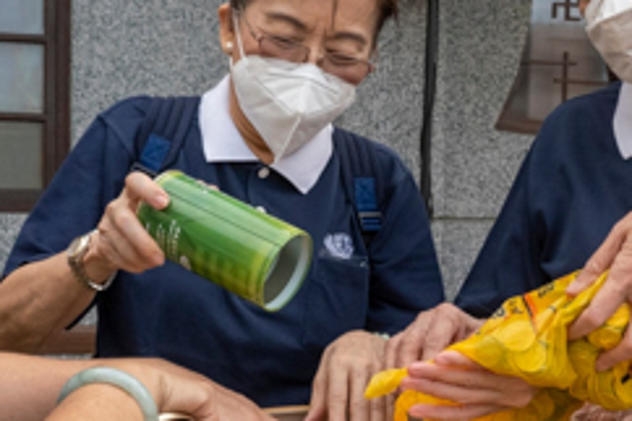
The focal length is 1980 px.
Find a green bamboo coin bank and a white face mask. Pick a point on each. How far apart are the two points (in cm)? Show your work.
Green bamboo coin bank: pixel (228, 241), depth ~ 160.5 cm
White face mask: pixel (288, 98), depth ~ 197.7 cm
Gap across the image ~ 16.8 cm
Depth gap = 197.7 - 160.5 = 37.2 cm
Total distance = sqrt(gap across the image**2 + depth gap**2) = sqrt(16.8**2 + 37.2**2) = 40.8 cm
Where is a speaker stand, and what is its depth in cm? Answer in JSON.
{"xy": [429, 98], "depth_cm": 392.6}
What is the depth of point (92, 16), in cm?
374.3
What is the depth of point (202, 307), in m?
1.971
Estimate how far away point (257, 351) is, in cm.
198.4
